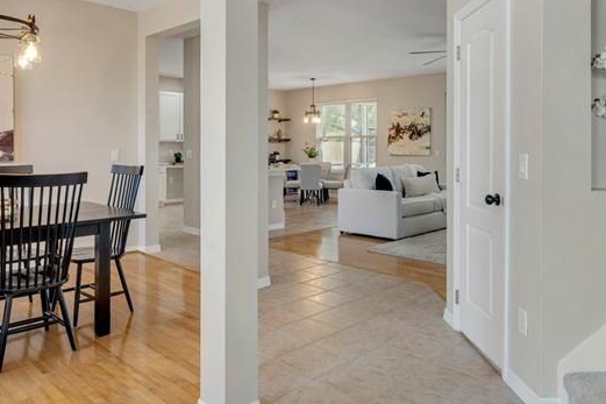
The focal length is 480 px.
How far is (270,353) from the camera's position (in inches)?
119

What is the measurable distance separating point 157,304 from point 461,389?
2.33 meters

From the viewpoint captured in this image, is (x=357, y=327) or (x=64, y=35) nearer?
(x=357, y=327)

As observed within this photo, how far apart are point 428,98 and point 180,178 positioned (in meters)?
5.72

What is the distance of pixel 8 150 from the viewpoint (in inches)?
177

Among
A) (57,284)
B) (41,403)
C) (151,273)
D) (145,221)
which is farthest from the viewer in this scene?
(145,221)

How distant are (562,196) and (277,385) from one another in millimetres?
1672

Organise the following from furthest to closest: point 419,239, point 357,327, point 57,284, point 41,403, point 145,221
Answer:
point 419,239 > point 145,221 > point 357,327 > point 57,284 > point 41,403

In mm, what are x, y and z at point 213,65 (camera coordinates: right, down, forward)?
(-396, -602, 2020)

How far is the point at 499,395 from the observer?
8.45 feet

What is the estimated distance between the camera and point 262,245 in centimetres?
438

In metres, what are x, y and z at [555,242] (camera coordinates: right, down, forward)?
(1.13, 0.17, 2.28)

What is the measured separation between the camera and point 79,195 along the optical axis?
111 inches

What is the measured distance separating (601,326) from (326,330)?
164 cm

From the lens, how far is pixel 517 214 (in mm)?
2499

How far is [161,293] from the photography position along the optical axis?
4135 mm

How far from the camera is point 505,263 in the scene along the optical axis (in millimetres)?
2640

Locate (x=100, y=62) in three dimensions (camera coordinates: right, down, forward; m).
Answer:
(-2.29, -1.59, 5.13)

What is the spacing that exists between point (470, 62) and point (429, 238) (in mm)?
4069

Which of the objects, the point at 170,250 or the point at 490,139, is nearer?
the point at 490,139

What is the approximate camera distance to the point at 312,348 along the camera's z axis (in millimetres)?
3108

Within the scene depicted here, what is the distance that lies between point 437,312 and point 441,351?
0.72 meters

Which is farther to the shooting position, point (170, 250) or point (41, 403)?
point (170, 250)
